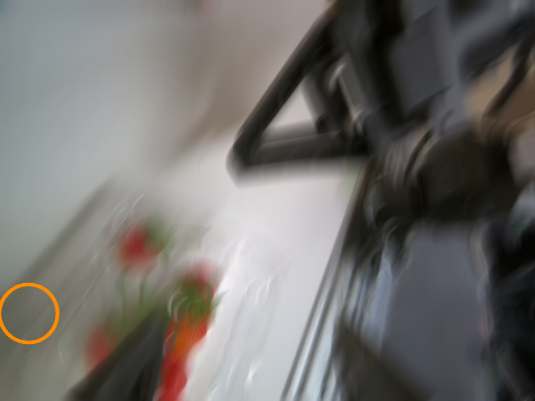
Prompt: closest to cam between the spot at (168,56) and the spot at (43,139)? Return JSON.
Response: {"value": "spot at (43,139)"}

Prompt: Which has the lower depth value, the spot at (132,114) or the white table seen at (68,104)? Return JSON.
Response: {"value": "white table seen at (68,104)"}

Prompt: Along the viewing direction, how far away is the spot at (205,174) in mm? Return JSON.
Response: {"value_mm": 191}

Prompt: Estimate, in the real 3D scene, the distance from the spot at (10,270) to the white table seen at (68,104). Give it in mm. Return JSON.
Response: {"value_mm": 99}

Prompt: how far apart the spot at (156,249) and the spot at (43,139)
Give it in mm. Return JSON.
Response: {"value_mm": 94}

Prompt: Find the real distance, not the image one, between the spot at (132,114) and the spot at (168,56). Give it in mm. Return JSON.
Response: {"value_mm": 66}

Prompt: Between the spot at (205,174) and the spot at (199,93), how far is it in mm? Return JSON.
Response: {"value_mm": 74}

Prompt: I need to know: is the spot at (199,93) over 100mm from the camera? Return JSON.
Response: {"value": true}

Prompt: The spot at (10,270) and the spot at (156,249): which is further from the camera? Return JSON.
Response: {"value": "spot at (156,249)"}

